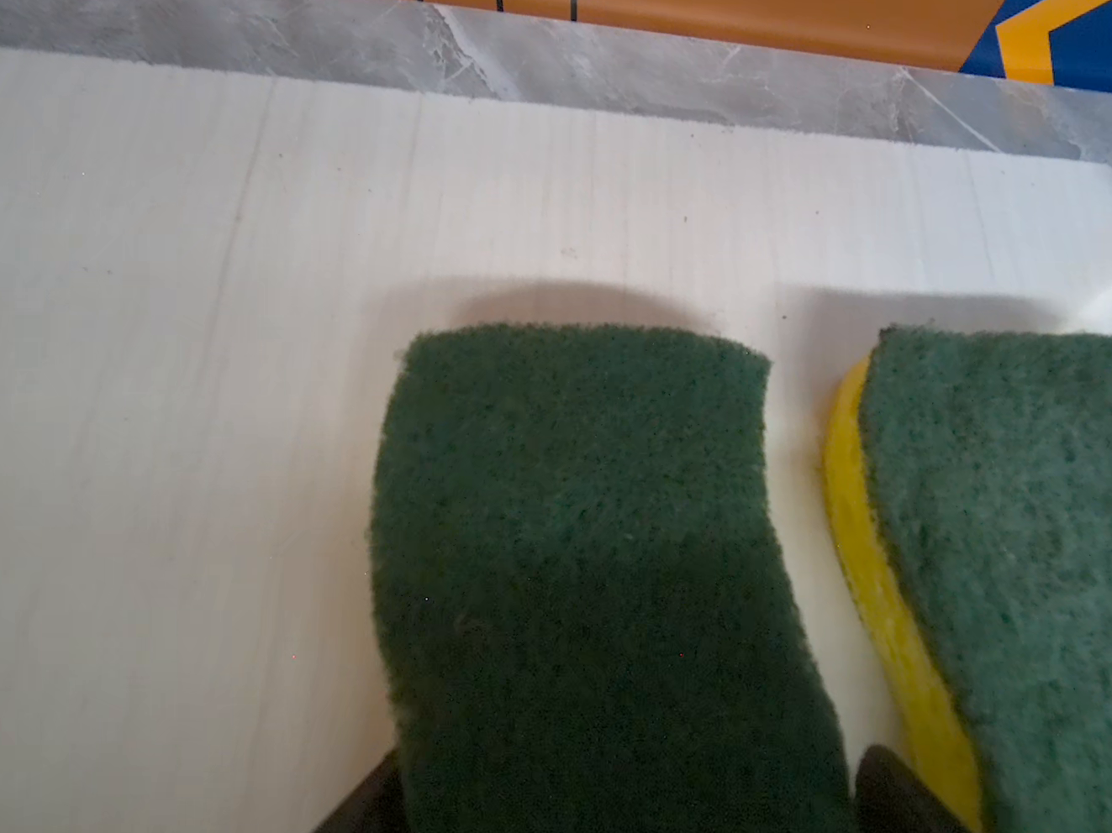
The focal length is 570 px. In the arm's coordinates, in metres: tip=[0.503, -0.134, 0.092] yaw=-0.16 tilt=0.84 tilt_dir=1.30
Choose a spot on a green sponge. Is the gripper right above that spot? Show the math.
Green sponge: pixel (604, 594)
Going straight down, the gripper lands at: (636, 785)
Error right in the image: about -0.006 m
Error up in the image: about 0.027 m
Image right, in the arm's axes = (cos(yaw), sin(yaw)) = (cos(-0.16), sin(-0.16)) = (0.987, -0.159)
Image up, in the arm's axes = (-sin(yaw), cos(yaw)) = (0.159, 0.987)
Move = error right * image right + error up * image up = -0.006 * (0.987, -0.159) + 0.027 * (0.159, 0.987) = (-0.002, 0.028) m
New position = tip + move = (0.503, -0.134) + (-0.002, 0.028) = (0.501, -0.106) m
Distance to move = sqrt((-0.002)^2 + 0.028^2) = 0.028 m
Lined up (within 0.02 m)? 0.028 >= 0.02, so no
